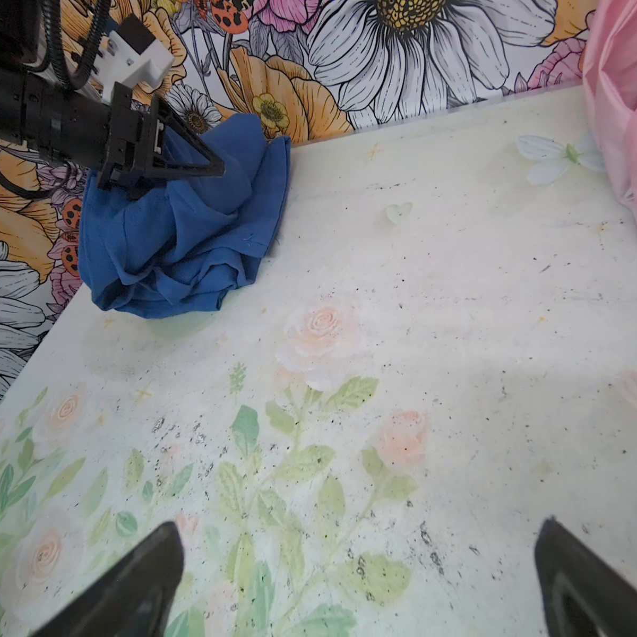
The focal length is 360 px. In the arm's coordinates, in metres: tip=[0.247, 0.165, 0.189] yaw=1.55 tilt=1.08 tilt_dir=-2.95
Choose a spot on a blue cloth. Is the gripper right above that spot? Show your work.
Blue cloth: pixel (171, 248)
Spot straight below the gripper: (456, 565)
Error right in the picture ≈ -0.282 m
Error up in the picture ≈ 0.309 m
Picture right, in the arm's axes = (cos(yaw), sin(yaw)) = (cos(1.55), sin(1.55)) = (0.021, 1.000)
Picture up, in the arm's axes = (-sin(yaw), cos(yaw)) = (-1.000, 0.021)
Move = error right · picture right + error up · picture up = -0.282 · (0.021, 1.000) + 0.309 · (-1.000, 0.021) = (-0.315, -0.276) m
Target = tip + move = (0.247, 0.165) + (-0.315, -0.276) = (-0.068, -0.111) m
Length of the move = √((-0.315)² + (-0.276)²) = 0.419 m
Lined up (within 0.02 m)? 0.419 ≥ 0.02, so no
